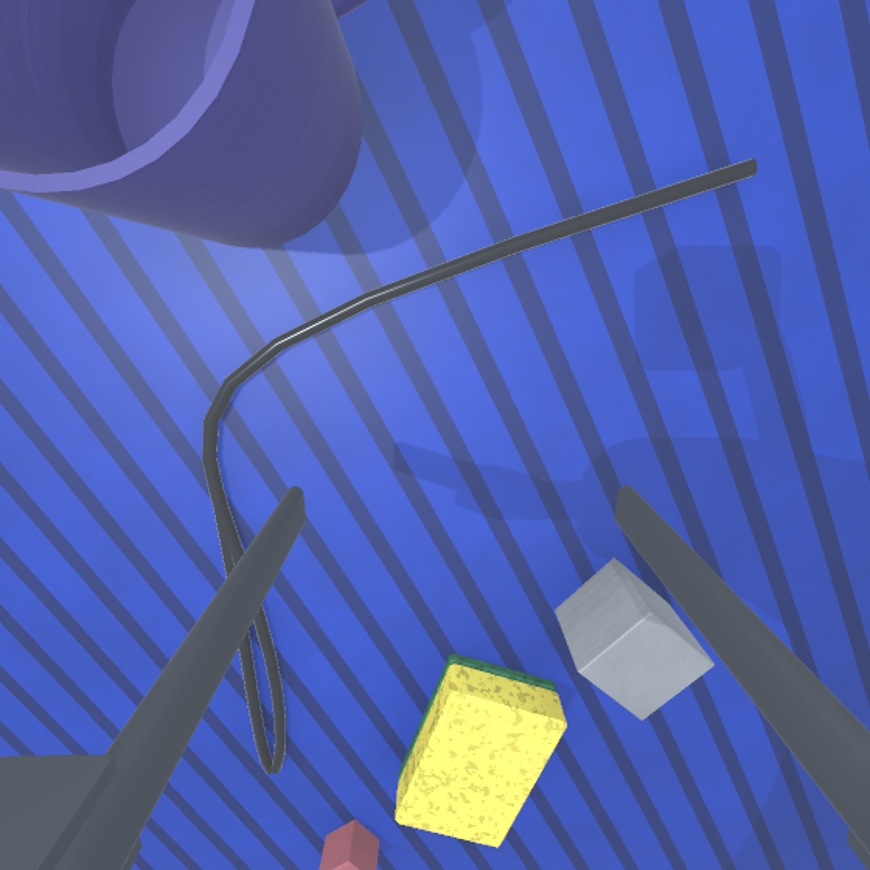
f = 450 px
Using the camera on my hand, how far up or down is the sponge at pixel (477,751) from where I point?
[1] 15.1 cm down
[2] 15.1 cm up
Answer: [1]
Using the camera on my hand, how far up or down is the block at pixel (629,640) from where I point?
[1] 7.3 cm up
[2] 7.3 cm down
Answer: [2]
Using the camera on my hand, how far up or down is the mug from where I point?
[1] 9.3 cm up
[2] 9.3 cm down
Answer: [1]
